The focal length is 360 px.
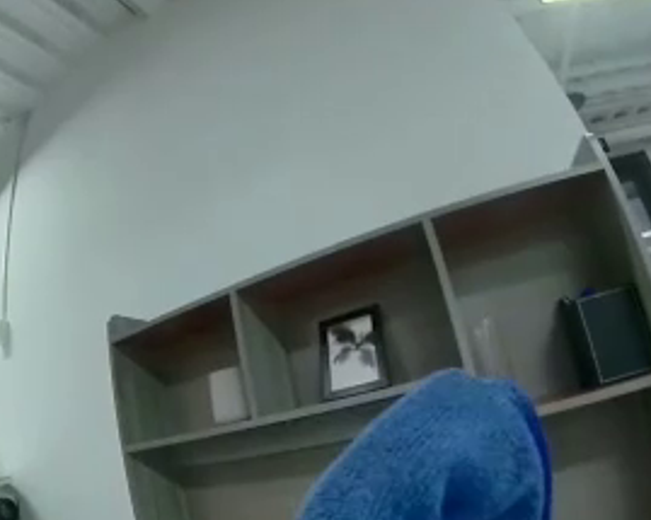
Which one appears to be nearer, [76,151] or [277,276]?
[277,276]

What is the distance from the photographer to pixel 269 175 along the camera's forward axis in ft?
2.76

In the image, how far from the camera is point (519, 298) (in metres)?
0.54

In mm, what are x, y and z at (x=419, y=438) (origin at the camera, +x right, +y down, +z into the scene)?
(23, 43, 79)

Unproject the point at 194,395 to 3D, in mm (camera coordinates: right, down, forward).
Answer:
(-278, 273, 699)

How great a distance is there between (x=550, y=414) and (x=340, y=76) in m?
0.83

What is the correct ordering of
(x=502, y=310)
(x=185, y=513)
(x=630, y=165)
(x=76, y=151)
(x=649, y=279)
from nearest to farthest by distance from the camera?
(x=649, y=279) → (x=502, y=310) → (x=185, y=513) → (x=76, y=151) → (x=630, y=165)

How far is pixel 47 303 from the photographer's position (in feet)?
3.66

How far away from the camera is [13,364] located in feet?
3.74

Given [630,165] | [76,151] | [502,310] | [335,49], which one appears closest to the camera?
[502,310]

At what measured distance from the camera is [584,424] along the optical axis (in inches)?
17.06

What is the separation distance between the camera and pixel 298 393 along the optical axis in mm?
620

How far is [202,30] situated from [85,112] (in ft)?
2.02

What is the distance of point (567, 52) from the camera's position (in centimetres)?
211.2

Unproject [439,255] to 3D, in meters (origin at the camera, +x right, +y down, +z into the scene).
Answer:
(0.146, -0.009, 0.465)

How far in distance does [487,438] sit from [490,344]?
1.463 feet

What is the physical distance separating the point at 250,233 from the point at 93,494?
0.87 metres

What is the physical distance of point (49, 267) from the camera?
1.17 meters

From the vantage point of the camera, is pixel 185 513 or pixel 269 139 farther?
pixel 269 139

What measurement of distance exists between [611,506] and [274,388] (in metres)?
0.57

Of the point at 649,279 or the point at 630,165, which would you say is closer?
the point at 649,279

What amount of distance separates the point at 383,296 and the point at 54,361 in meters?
1.10

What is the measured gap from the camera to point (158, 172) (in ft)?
3.36
